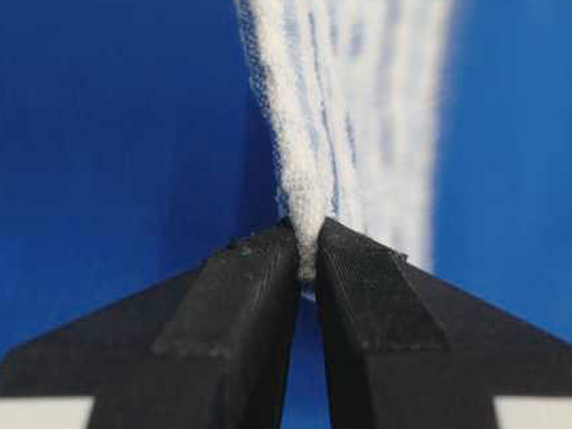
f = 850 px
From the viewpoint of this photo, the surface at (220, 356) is 0.093 m away.
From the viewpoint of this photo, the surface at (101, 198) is 0.274 m away.
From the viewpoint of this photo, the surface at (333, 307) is 0.122 m away.
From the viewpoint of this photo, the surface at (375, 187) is 0.289 m away.
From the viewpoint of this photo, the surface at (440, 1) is 0.306 m away.
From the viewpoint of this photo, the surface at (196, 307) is 0.109 m away.
